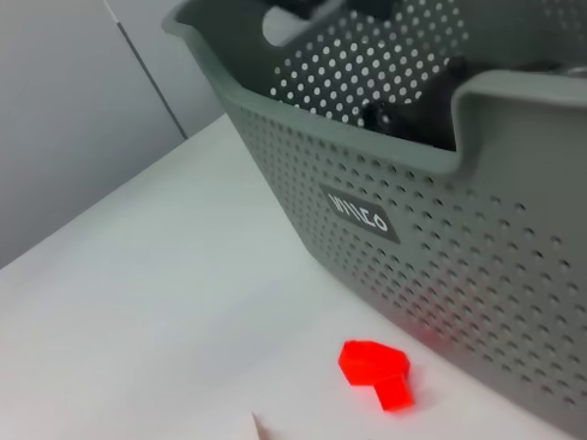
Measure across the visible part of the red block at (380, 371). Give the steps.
Real size ≈ 4.4 cm
Edges: (344, 343), (409, 393)
Size in the image = √((409 − 344)² + (393 − 343)²) = 82 px
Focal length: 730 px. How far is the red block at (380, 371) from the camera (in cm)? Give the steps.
Distance = focal length × real size ÷ size in the image = 730 × 4.4 ÷ 82 = 39.2 cm
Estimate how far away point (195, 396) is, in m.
0.457
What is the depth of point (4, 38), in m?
0.807
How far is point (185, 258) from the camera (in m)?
0.594
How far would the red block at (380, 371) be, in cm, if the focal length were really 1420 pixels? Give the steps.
Distance = focal length × real size ÷ size in the image = 1420 × 4.4 ÷ 82 = 76.2 cm
